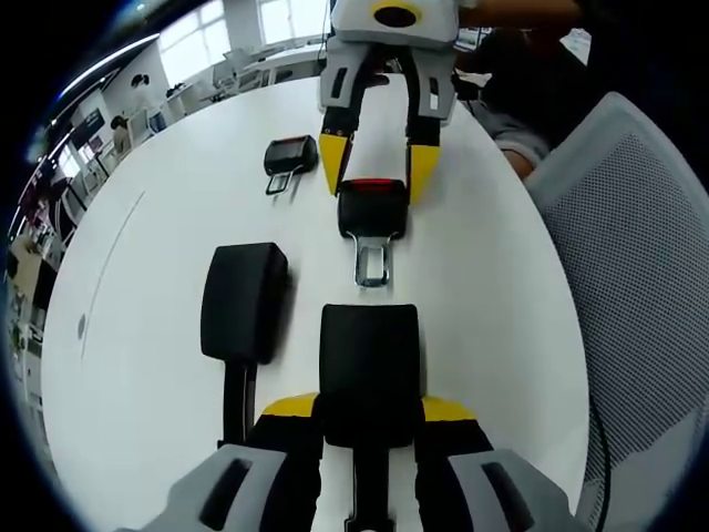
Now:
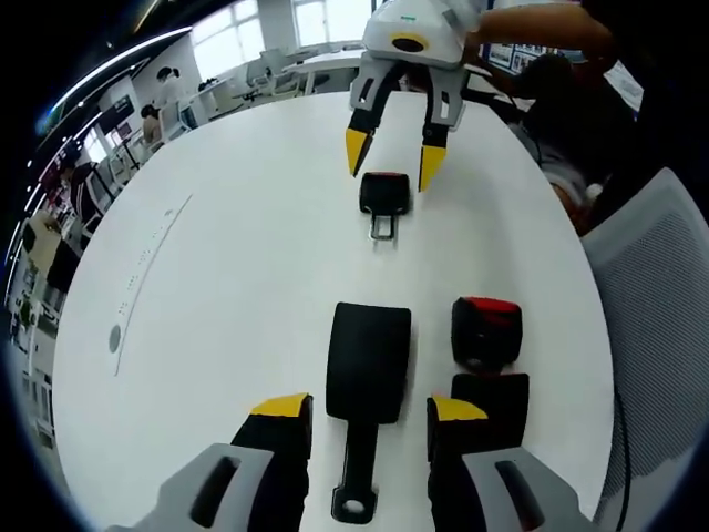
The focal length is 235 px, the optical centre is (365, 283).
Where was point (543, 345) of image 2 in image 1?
[466, 287]
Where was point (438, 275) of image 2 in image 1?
[332, 221]
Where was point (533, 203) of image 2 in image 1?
[462, 151]
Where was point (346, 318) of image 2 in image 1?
[221, 260]
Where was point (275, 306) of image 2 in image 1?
[188, 268]
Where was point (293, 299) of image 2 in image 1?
[201, 260]
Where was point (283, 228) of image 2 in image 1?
[205, 204]
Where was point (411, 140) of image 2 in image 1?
hidden
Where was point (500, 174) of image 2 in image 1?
hidden
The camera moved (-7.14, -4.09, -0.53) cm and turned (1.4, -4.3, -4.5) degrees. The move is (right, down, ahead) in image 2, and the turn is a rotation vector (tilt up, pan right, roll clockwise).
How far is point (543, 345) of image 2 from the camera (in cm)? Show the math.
In image 1: (466, 287)
Lens distortion: too large to triangulate
Depth ≈ 15.7 cm
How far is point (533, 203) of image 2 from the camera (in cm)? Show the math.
In image 1: (462, 151)
Lens distortion: too large to triangulate
Depth ≈ 23.8 cm
